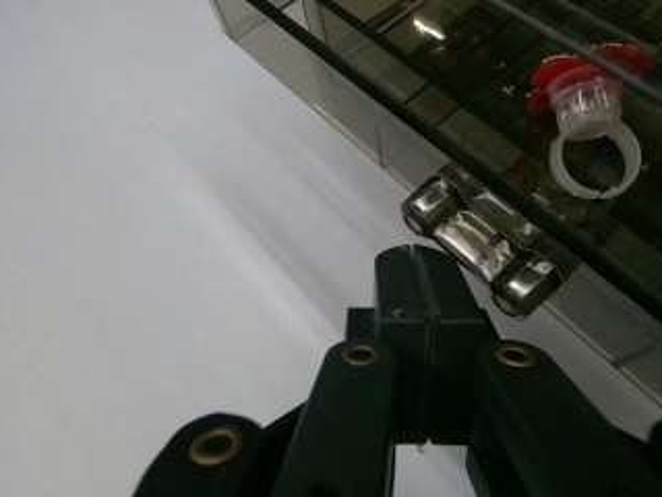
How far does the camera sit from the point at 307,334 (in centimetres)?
17.9

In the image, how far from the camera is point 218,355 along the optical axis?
0.183 metres

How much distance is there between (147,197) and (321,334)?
11.2cm

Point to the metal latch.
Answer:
(480, 243)

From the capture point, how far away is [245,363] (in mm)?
179

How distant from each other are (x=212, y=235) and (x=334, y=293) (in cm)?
6.4

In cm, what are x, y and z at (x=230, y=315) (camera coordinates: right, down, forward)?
(-4.1, 2.8, 18.9)

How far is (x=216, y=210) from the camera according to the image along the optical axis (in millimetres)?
212

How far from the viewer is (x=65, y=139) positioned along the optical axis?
0.250 m

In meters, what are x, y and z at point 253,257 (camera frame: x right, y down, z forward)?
(-0.033, 0.004, 0.198)

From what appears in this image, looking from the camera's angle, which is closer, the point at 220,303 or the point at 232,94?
the point at 220,303

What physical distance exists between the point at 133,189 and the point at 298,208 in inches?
3.38

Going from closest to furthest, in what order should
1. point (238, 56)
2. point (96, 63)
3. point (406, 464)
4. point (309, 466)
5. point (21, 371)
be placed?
1. point (309, 466)
2. point (406, 464)
3. point (21, 371)
4. point (238, 56)
5. point (96, 63)

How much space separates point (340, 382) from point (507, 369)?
2.5cm

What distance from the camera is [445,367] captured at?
76mm

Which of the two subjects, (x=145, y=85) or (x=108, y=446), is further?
(x=145, y=85)

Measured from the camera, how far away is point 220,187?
0.217 m

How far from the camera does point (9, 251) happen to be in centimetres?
22.6
